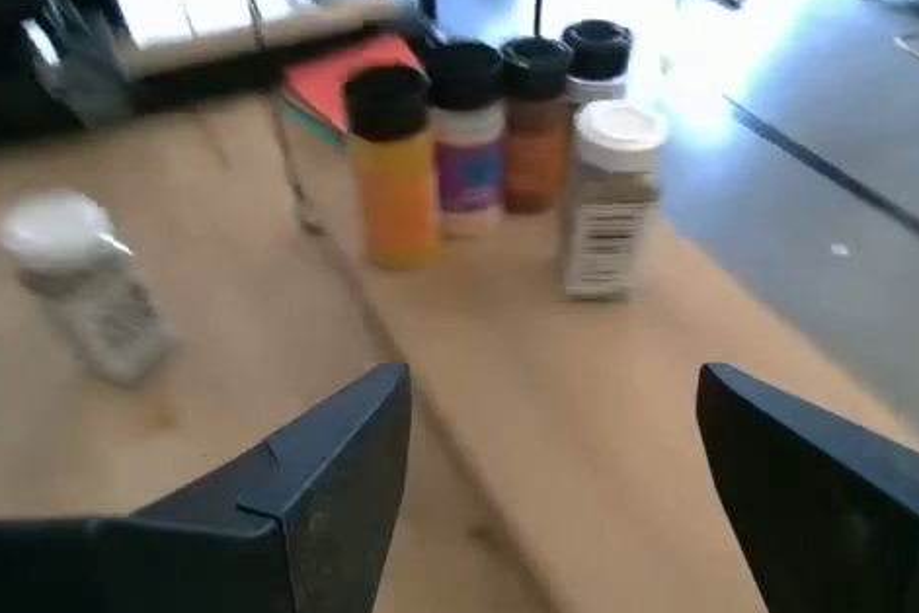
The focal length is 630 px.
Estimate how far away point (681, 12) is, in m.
2.761
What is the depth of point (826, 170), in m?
1.937
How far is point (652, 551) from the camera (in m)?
0.265
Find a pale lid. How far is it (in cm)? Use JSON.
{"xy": [55, 229], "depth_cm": 30.6}
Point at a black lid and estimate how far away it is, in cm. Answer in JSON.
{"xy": [537, 55], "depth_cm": 35.5}
